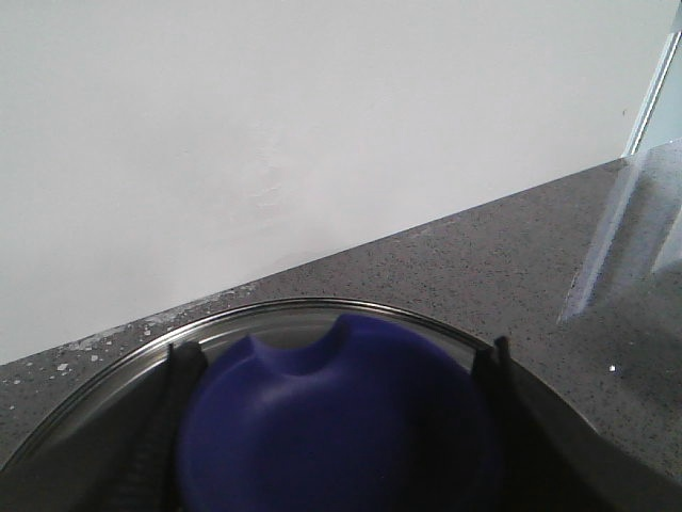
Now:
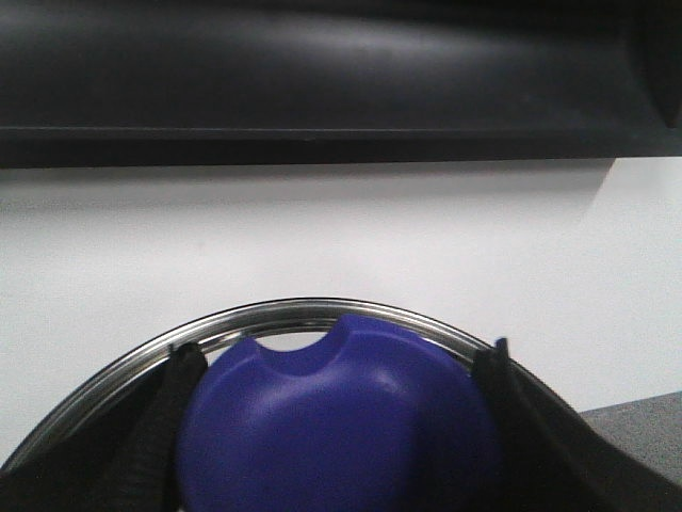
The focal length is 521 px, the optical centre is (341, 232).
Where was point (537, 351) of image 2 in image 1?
[345, 164]
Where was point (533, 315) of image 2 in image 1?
[332, 116]
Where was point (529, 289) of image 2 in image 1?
[322, 80]
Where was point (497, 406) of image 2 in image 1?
on the gripper
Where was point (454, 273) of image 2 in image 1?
[206, 57]
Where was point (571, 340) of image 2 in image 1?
[385, 147]
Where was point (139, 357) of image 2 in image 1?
moved
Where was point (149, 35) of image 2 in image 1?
out of view
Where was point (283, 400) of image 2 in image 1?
moved
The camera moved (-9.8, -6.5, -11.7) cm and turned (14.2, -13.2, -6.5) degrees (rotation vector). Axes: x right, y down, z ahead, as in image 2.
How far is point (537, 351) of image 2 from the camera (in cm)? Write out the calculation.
Match in image 1: (345, 164)
Lens distortion: small
Without the rotation = (345, 164) rotated by (-14.2, 13.2, 6.5) degrees = (468, 302)
Disparity in x = 468 - 537 = -69 px
Pixels from centre = 468 - 341 = 127 px
Depth = (focal length × move right - pixels from centre × move ahead) / disparity = (521 × (-9.8) - 127 × (-11.7)) / (-69) = (-5105.8 - (-1485.9)) / (-69) = -3619.9 / (-69) = 52.5 cm
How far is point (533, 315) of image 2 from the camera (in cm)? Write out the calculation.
Match in image 1: (332, 116)
Lens distortion: small
Without the rotation = (332, 116) rotated by (-14.2, 13.2, 6.5) degrees = (459, 253)
Disparity in x = 459 - 533 = -74 px
Pixels from centre = 459 - 341 = 118 px
Depth = (focal length × move right - pixels from centre × move ahead) / disparity = (521 × (-9.8) - 118 × (-11.7)) / (-74) = (-5105.8 - (-1380.6)) / (-74) = -3725.2 / (-74) = 50.3 cm
